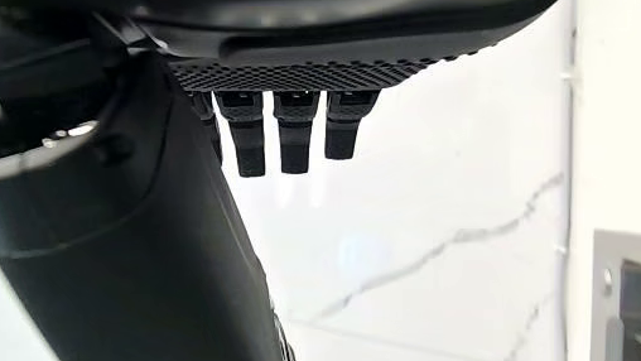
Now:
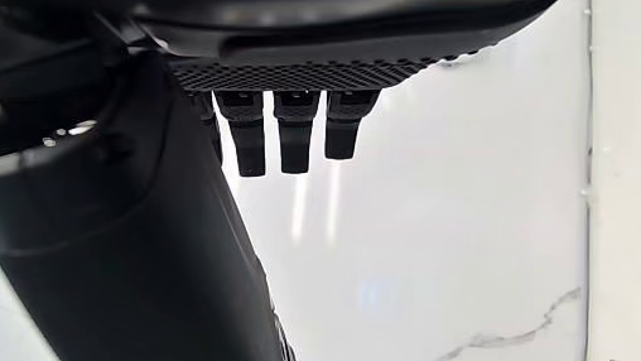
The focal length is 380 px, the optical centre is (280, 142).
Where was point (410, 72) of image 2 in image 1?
on the gripper
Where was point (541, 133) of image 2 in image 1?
hidden
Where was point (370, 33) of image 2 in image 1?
on the gripper
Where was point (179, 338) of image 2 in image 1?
on the gripper
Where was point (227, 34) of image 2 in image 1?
on the gripper
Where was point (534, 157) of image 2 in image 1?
hidden
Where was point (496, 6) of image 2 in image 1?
on the gripper
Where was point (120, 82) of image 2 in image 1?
on the gripper
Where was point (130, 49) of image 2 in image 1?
on the gripper
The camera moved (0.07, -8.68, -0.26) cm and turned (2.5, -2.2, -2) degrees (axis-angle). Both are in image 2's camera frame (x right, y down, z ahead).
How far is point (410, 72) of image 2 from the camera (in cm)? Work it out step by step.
In image 1: it moves with the camera, so can't triangulate
Depth by eye ≈ 9.0 cm
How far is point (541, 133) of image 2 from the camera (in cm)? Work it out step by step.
In image 1: hidden, so can't triangulate
Depth by eye ≈ 42.5 cm
